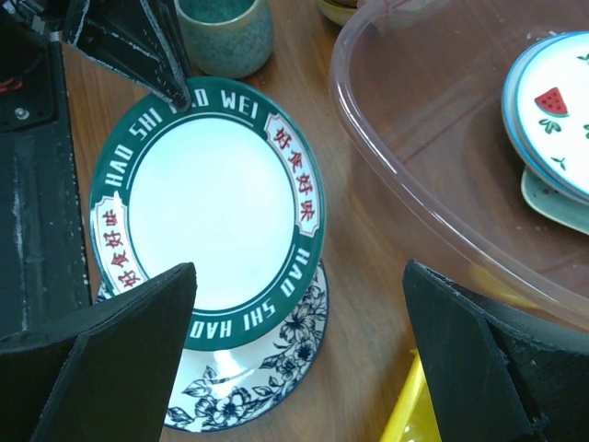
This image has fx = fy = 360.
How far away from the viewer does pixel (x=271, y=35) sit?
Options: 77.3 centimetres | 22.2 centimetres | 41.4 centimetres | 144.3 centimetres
41.4 centimetres
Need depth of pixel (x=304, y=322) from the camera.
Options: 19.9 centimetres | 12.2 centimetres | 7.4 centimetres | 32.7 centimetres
32.7 centimetres
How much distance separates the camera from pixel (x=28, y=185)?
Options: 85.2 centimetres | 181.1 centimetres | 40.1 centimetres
40.1 centimetres
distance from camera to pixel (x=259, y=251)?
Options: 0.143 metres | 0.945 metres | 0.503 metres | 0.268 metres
0.268 metres
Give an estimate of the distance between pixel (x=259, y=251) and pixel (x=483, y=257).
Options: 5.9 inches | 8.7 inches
5.9 inches
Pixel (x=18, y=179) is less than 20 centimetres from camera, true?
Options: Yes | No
No
